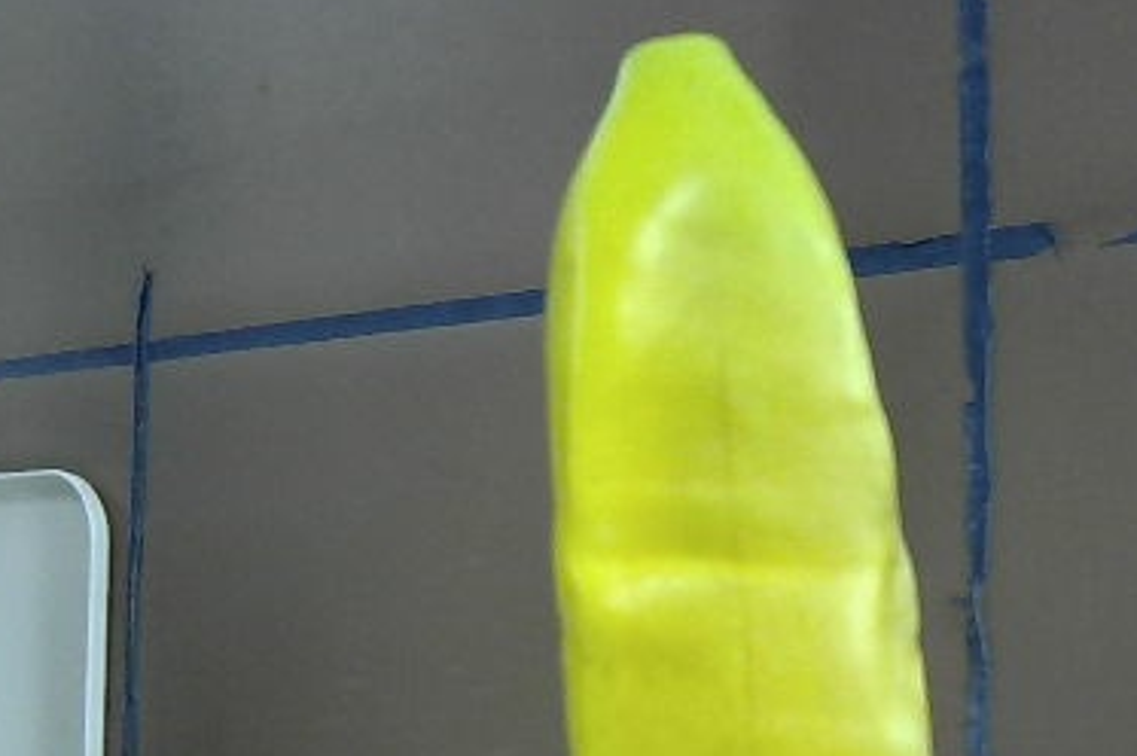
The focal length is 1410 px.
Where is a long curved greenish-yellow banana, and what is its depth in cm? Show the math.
Location: (745, 669)
Edge pixels: (564, 652), (916, 626)
Size in the image = sqrt((916 - 564)^2 + (652 - 626)^2) = 353 px
Physical size: about 3.2 cm
Distance from the camera = focal length * physical size / size in the image = 1410 * 3.2 / 353 = 12.8 cm
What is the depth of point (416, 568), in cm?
55.7
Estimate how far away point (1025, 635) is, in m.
0.42
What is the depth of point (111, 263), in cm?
67.3
